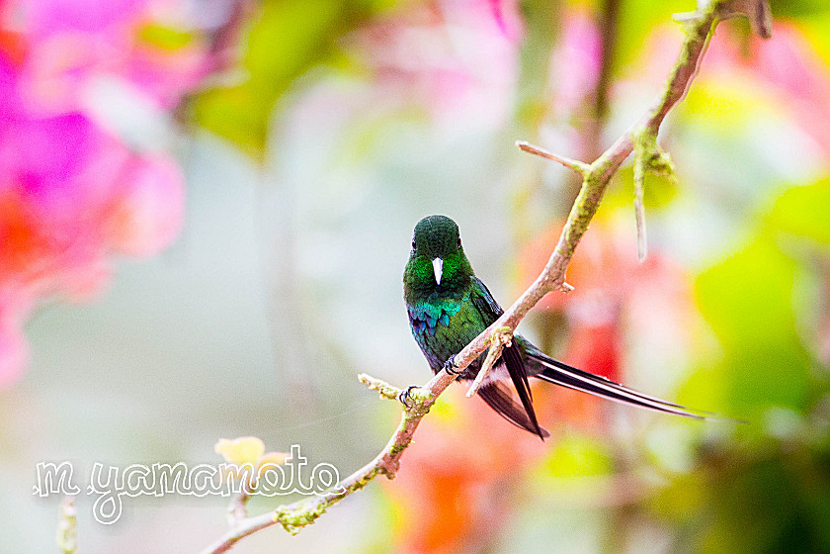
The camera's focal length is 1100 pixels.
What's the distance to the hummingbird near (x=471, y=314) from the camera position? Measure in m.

0.262 meters

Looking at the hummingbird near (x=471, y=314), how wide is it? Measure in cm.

1.9 centimeters

